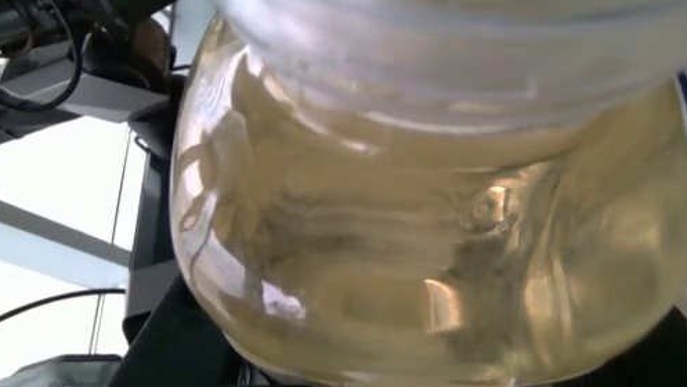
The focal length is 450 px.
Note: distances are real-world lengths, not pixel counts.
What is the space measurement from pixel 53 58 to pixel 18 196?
5.257 ft

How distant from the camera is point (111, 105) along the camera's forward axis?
42.4 centimetres

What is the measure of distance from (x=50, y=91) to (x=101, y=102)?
4.1 centimetres

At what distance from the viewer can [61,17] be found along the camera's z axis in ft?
1.153

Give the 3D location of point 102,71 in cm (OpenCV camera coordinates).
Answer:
(-21.1, -10.8, 39.6)

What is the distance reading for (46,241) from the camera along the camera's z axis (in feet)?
5.449

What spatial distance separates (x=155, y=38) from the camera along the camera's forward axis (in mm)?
427

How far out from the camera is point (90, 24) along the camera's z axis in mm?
370

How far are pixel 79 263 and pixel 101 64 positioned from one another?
1663mm

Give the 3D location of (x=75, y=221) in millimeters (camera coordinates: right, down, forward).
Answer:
(-1090, 116, 1835)

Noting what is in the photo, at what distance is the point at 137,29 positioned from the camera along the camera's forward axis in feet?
1.324

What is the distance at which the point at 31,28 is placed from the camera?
0.364 m

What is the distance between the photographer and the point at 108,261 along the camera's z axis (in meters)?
1.841

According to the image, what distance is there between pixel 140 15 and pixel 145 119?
0.449 feet

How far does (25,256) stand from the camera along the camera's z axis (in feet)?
5.499

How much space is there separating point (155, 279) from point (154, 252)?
0.036 meters

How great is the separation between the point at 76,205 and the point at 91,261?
0.830 ft

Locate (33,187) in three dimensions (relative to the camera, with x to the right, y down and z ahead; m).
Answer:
(-1.193, -0.024, 1.738)
